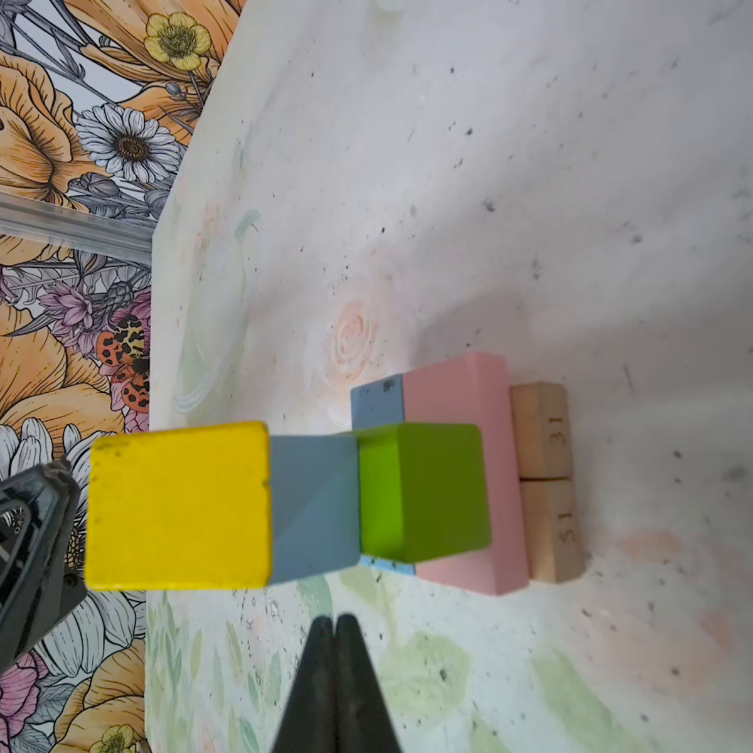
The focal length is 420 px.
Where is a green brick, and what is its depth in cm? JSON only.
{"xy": [422, 487], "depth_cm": 9.6}
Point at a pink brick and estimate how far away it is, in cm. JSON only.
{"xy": [455, 390], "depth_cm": 11.8}
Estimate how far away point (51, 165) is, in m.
0.56
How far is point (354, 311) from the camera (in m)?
0.21
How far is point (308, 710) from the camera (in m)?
0.07
